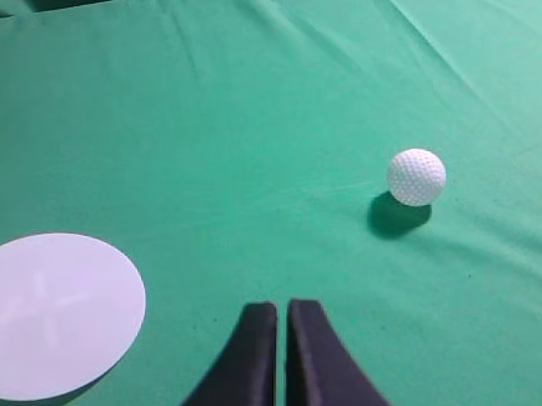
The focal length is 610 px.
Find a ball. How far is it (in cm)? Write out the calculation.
Location: (416, 173)
Edge pixels: (387, 178), (445, 178)
Apparent size = 445 − 387 = 58 px
Real size ≈ 3.8 cm
Depth = focal length × real size / apparent size = 610 × 3.8 / 58 = 40.0 cm
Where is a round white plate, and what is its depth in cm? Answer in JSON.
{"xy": [46, 310], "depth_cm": 37.3}
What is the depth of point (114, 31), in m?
0.63
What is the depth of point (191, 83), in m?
0.56
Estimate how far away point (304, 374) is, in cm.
9.0
